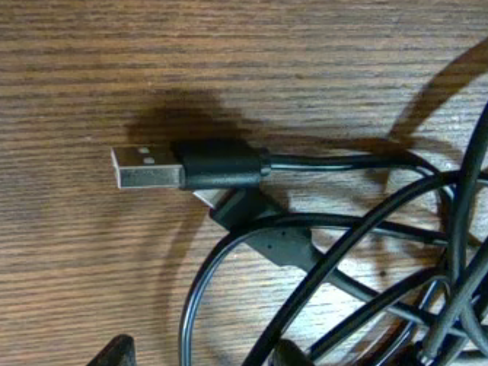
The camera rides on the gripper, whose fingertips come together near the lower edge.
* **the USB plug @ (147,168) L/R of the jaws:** left
